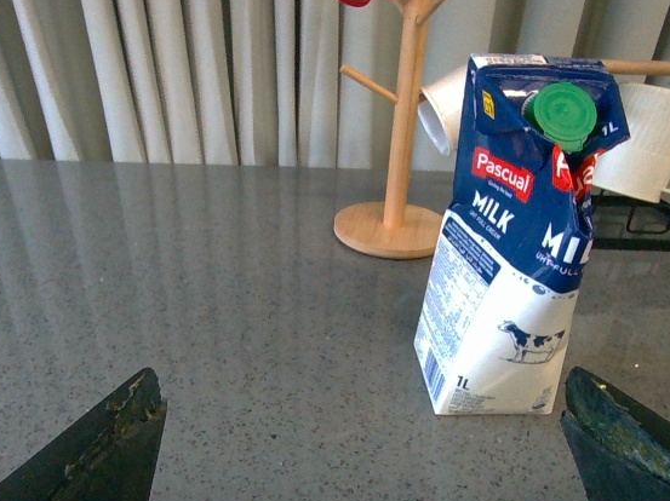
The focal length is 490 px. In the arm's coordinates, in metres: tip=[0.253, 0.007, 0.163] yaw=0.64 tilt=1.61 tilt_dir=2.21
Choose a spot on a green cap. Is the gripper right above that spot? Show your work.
Green cap: pixel (562, 111)
Spot straight below the gripper: below the image
Error right in the image ≈ 0.105 m
Error up in the image ≈ 0.148 m
Image right, in the arm's axes = (cos(yaw), sin(yaw)) = (cos(0.64), sin(0.64)) = (0.802, 0.597)
Image up, in the arm's axes = (-sin(yaw), cos(yaw)) = (-0.597, 0.802)
Move = error right × image right + error up × image up = 0.105 × (0.802, 0.597) + 0.148 × (-0.597, 0.802) = (-0.004, 0.181) m
New position = tip + move = (0.253, 0.007) + (-0.004, 0.181) = (0.249, 0.188) m
Length of the move = √((-0.004)² + 0.181²) = 0.181 m
Lined up (within 0.02 m)? 0.181 ≥ 0.02, so no
